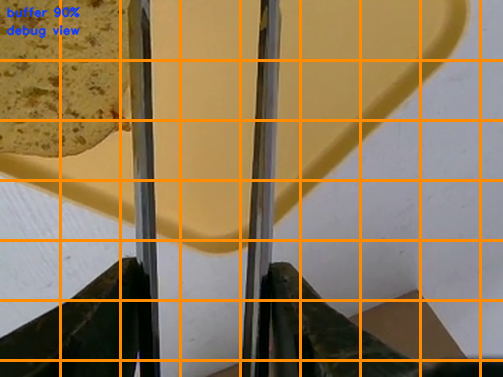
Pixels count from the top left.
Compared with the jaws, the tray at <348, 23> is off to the right.
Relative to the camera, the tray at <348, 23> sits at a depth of 30 cm.
